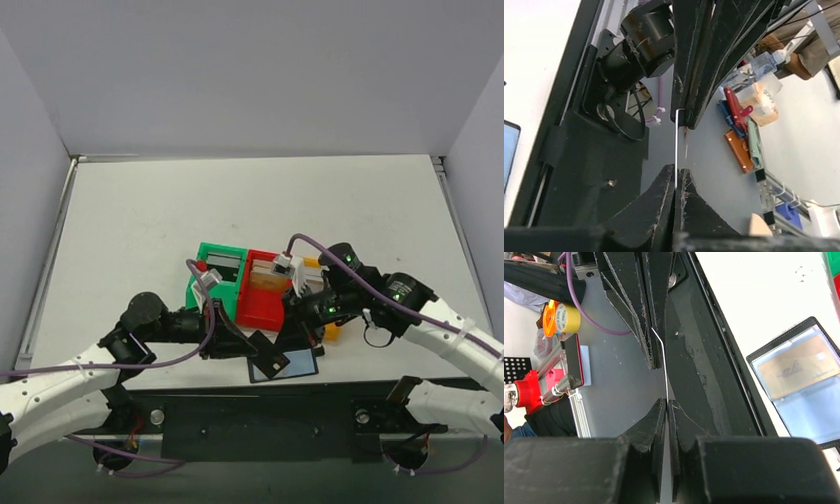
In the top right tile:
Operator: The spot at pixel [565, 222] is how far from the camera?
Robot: 331 mm.
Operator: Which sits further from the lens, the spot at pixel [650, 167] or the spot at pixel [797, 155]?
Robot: The spot at pixel [797, 155].
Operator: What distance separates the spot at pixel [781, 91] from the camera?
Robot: 2877 mm.
